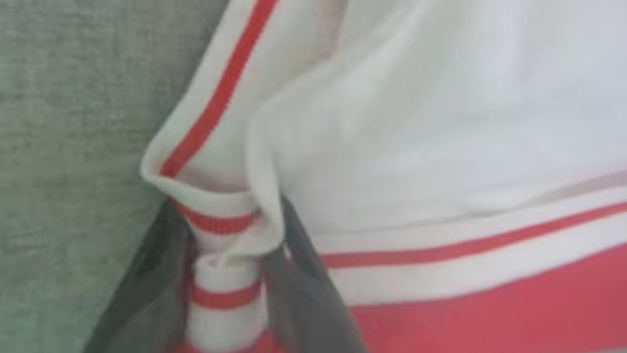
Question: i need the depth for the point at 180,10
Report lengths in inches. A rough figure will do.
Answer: The camera is 3 in from the point at 180,10.

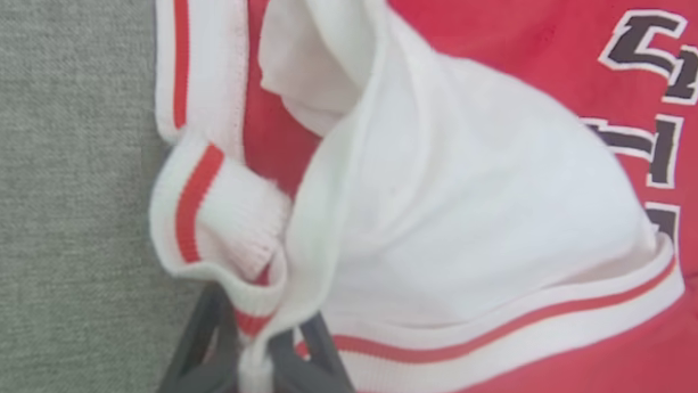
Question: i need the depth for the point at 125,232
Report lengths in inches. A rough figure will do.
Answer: The camera is 5 in from the point at 125,232.

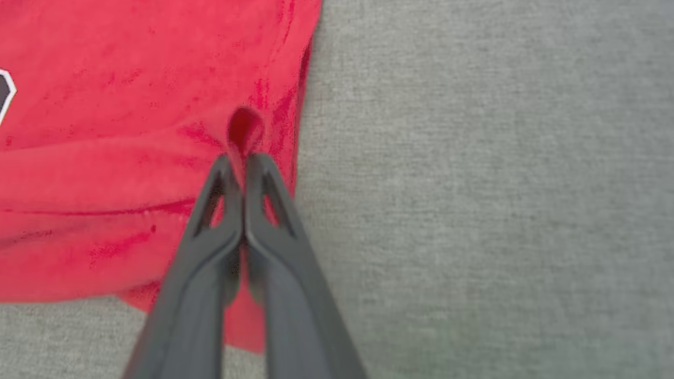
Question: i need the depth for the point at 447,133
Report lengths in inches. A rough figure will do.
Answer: The camera is 7 in from the point at 447,133.

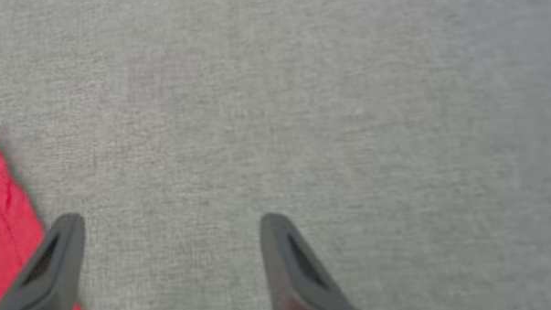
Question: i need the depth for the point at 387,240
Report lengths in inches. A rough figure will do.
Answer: The camera is 7 in from the point at 387,240.

